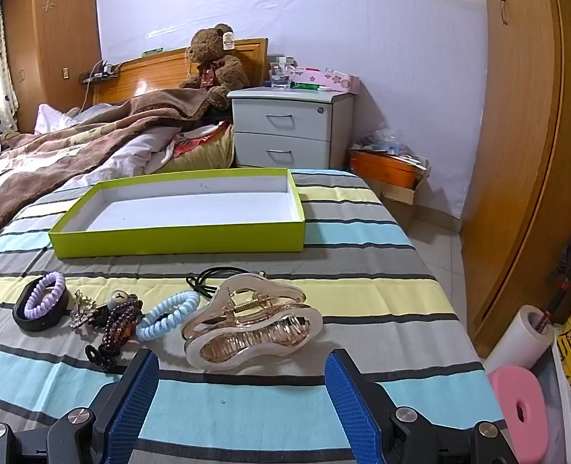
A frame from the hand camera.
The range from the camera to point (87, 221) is 339 millimetres.
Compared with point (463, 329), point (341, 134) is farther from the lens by 970 millimetres.
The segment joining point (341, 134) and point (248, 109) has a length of 378 millimetres.
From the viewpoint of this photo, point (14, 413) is 117 millimetres away.
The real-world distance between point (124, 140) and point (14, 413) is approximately 895 millimetres.
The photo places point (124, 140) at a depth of 840 millimetres.
